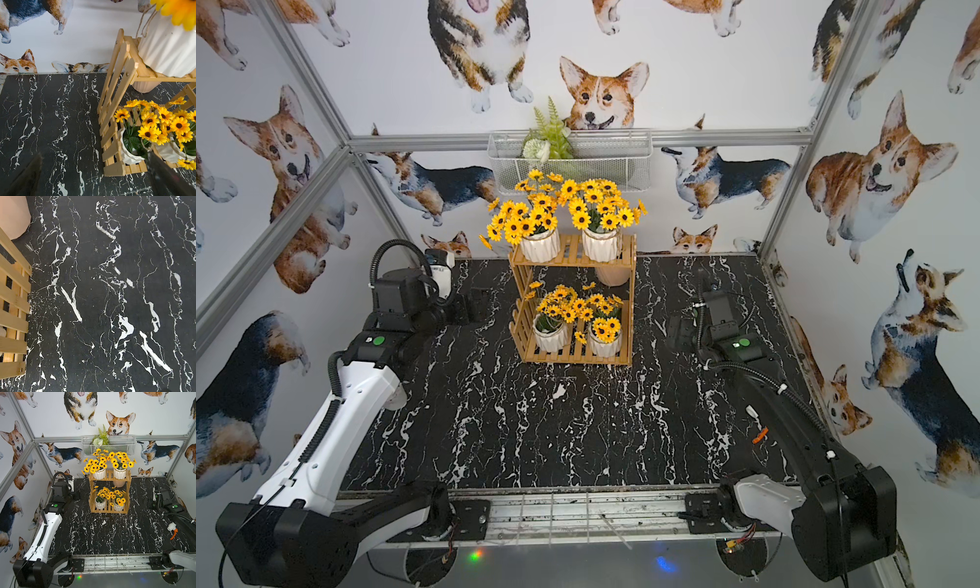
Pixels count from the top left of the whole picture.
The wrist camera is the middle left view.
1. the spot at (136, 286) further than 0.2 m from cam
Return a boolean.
true
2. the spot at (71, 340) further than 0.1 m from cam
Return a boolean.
true
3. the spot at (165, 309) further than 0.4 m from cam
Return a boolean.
false
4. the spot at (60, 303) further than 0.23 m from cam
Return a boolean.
true
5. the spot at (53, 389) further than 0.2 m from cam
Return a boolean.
true
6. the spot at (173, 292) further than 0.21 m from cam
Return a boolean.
true
